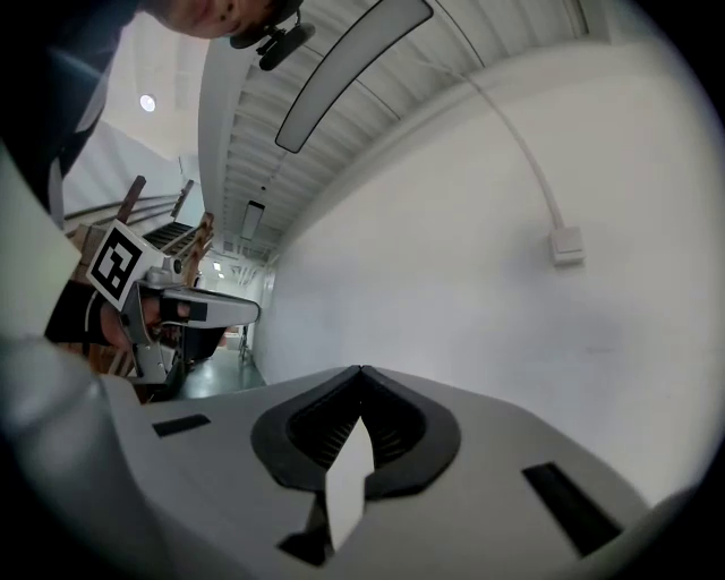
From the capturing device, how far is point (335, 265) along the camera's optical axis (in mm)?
1133

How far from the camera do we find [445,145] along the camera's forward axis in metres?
0.63

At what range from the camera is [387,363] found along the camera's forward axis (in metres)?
0.66

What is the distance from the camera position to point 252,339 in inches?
130.09

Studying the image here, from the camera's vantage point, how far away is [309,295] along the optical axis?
1369 millimetres

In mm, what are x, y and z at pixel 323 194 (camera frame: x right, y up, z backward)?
(-446, 992, -1706)

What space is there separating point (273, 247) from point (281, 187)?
1.62 metres

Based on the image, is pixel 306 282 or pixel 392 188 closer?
pixel 392 188

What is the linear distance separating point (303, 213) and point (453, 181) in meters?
2.03

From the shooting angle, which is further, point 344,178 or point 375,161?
point 344,178

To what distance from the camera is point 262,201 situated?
6.589 feet

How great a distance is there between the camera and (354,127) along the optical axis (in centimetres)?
108.3

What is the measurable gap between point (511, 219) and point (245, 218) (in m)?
2.57

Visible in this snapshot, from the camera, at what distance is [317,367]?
3.467ft

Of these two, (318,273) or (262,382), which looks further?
(262,382)

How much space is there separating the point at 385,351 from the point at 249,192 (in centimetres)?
244.4

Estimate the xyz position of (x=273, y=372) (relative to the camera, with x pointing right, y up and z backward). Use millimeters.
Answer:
(-1099, -1046, -1805)
